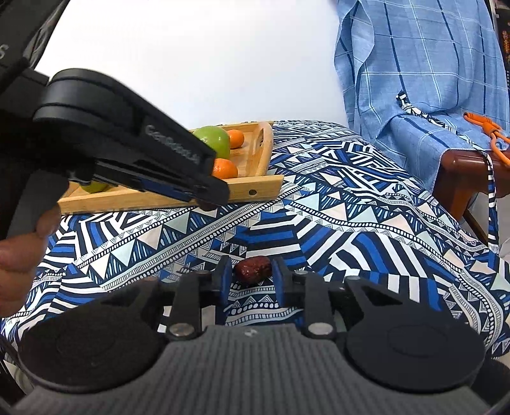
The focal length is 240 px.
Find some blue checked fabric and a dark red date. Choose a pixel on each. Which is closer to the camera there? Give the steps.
Blue checked fabric: at (408, 46), depth ≈ 44.1 cm
Dark red date: at (254, 270), depth ≈ 15.2 cm
Comparison: 15.2 < 44.1
Answer: dark red date
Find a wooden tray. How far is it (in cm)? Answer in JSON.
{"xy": [252, 186], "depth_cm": 23.6}
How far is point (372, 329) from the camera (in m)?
0.052
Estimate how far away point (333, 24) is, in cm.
52.8
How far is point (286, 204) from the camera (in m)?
0.247
